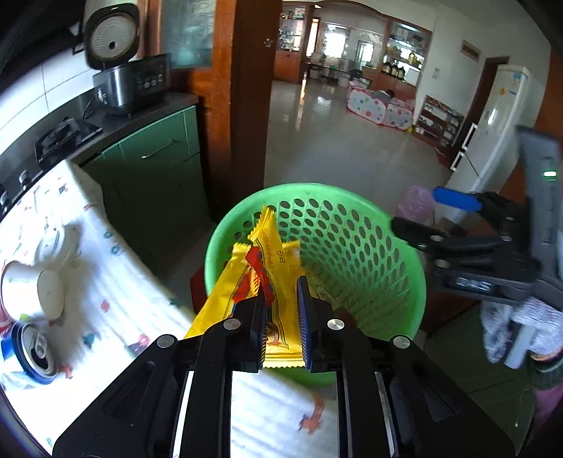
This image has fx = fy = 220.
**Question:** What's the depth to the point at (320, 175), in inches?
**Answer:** Approx. 65.8 inches.

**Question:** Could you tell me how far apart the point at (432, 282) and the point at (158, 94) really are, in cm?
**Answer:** Approx. 82.8 centimetres.

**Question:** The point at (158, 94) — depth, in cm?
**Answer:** Approx. 54.5 centimetres.

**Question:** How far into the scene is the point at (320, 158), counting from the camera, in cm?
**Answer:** Approx. 186.1 centimetres.

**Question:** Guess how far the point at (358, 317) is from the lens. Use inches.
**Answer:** Approx. 13.4 inches.

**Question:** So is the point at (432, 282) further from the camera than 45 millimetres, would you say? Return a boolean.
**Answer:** True

